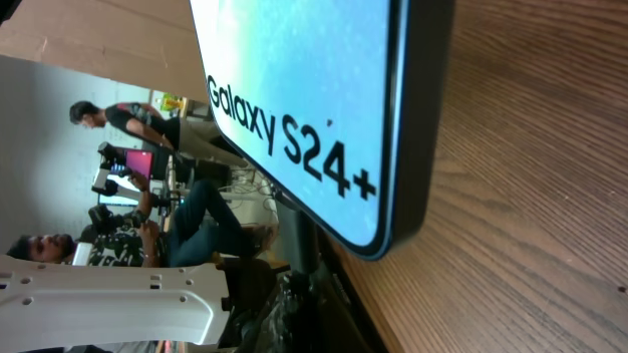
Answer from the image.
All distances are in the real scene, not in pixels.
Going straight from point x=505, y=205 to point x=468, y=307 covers 9 centimetres.
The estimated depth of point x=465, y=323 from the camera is 27 centimetres.
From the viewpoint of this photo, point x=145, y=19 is 66 centimetres away.
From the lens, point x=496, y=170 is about 27 centimetres away.
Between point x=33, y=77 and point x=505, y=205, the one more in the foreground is point x=505, y=205.
